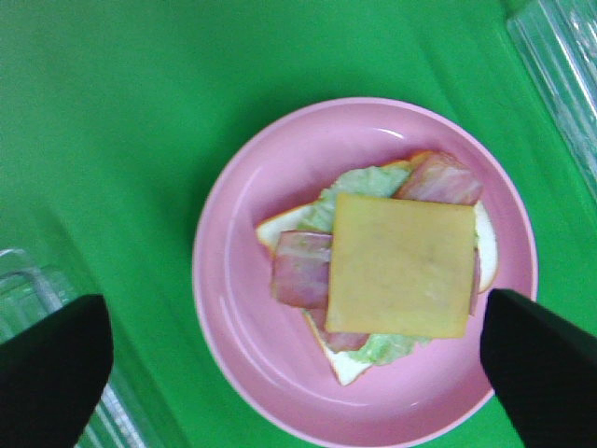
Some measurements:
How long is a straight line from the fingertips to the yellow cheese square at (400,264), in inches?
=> About 6.4 in.
